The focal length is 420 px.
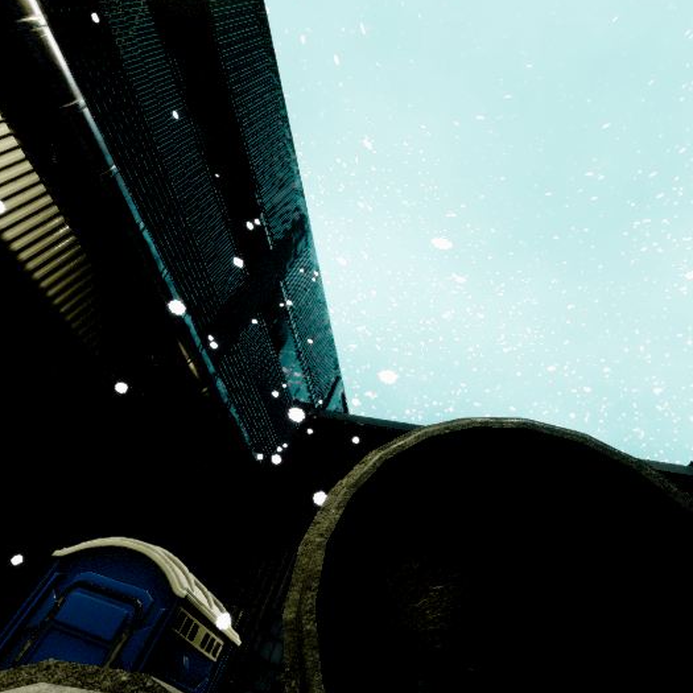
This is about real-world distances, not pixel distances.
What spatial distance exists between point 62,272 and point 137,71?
415cm

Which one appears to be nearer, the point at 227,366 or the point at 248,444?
the point at 248,444

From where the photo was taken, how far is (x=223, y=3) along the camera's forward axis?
1038 cm

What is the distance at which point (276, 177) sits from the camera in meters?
13.4

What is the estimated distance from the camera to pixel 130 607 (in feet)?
12.1

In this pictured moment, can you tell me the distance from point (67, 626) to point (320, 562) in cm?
322

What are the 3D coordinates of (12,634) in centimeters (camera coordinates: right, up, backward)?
(-291, -251, -362)

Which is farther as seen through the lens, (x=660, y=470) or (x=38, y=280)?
(x=660, y=470)

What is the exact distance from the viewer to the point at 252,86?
11.8m

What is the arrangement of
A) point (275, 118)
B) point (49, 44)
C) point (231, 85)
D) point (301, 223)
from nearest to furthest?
point (49, 44) < point (231, 85) < point (275, 118) < point (301, 223)

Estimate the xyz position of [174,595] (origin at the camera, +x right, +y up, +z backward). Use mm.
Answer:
(-1508, -2192, -3631)

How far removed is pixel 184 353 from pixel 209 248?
145 inches

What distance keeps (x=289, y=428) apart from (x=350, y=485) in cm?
1408

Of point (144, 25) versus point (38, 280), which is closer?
point (38, 280)

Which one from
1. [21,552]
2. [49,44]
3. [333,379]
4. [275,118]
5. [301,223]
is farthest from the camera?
[333,379]

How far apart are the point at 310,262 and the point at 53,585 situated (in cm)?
1360

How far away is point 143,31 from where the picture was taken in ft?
27.2

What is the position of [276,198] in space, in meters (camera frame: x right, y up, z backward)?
(-2.20, 4.59, -13.48)

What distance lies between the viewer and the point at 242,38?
11.2m

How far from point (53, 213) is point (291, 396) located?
10.3 meters

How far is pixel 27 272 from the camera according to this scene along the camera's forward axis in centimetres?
660

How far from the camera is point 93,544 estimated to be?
13.5 feet

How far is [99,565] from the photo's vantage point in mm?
4067
